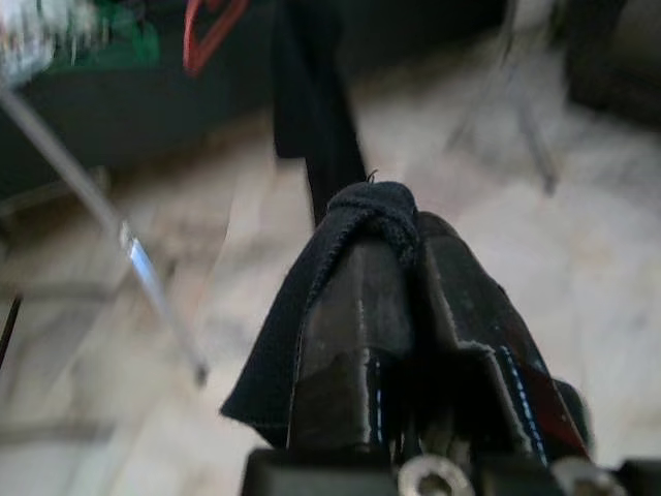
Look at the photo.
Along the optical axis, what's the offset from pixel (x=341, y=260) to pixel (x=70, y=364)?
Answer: Roughly 972 mm farther from the camera.
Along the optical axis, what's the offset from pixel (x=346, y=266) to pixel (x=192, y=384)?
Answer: Roughly 859 mm farther from the camera.
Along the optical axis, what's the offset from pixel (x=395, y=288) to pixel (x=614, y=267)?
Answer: Roughly 873 mm farther from the camera.
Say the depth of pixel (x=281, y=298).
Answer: It's roughly 78 mm from the lens.
